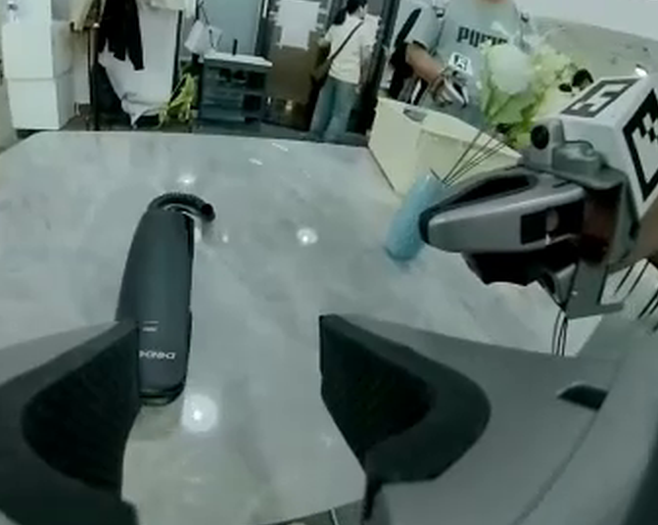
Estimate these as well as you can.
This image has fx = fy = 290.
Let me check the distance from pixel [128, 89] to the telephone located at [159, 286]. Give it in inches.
About 118.8 inches.

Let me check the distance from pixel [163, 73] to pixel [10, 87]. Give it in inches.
About 59.2 inches.

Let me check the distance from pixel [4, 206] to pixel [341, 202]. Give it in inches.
About 20.4 inches.

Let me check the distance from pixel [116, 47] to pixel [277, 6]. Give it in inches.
About 72.7 inches.

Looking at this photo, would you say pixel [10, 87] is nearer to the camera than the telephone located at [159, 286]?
No.

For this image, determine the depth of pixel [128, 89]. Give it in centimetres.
About 203.4 centimetres.

